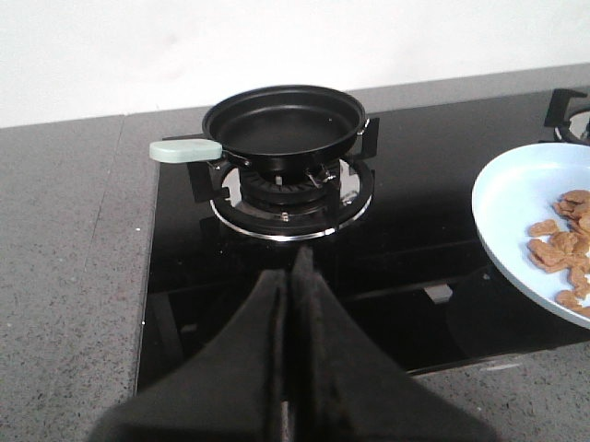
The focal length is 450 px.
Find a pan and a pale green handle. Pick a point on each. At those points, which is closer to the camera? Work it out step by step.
Pan: pixel (519, 184), depth ≈ 39.7 cm
Pale green handle: pixel (172, 151), depth ≈ 34.1 cm
Comparison: 34.1 < 39.7
Closer: pale green handle
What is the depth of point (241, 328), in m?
0.087
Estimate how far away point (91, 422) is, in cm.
29.7
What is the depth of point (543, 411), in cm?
29.0
